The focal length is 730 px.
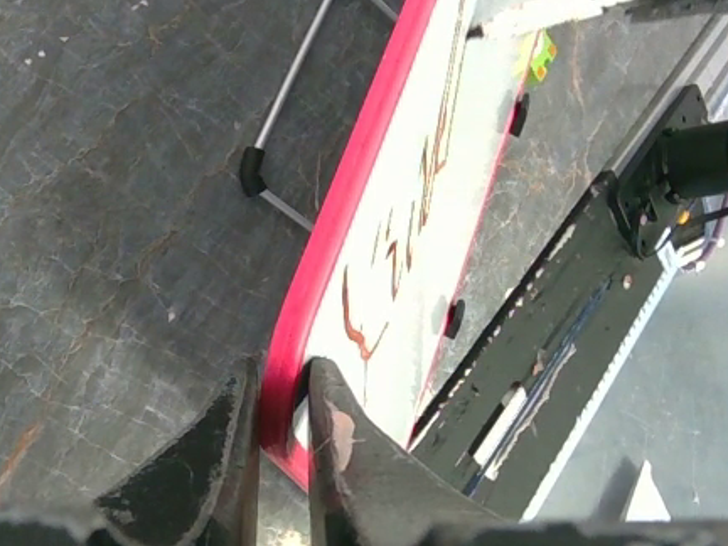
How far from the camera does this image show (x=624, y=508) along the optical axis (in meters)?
0.614

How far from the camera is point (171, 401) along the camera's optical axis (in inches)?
13.56

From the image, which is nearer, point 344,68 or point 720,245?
point 344,68

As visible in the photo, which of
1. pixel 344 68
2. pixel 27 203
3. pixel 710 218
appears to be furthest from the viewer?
pixel 710 218

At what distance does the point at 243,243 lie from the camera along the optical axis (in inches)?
14.85

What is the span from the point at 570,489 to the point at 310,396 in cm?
48.1

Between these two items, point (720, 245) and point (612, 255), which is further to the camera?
point (720, 245)

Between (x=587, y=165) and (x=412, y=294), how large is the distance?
401mm

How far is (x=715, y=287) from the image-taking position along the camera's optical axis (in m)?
0.748

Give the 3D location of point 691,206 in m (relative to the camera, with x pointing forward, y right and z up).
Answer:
(0.703, 0.299, 0.061)

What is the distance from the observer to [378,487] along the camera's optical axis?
8.4cm

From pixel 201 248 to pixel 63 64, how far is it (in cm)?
10.7

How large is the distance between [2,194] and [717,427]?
0.685m

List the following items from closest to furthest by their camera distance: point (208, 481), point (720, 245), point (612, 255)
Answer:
1. point (208, 481)
2. point (612, 255)
3. point (720, 245)

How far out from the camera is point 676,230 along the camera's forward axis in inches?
27.21

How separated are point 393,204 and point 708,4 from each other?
4.60 inches

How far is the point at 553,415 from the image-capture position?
55.5cm

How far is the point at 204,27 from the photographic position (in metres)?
0.367

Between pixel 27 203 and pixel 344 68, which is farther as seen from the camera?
pixel 344 68

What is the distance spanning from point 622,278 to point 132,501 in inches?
23.68

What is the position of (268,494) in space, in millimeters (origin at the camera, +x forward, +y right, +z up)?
(380, -51, -117)

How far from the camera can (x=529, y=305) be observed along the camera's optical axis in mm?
543

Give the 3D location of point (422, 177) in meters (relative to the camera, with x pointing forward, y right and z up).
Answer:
(0.210, 0.016, 0.027)
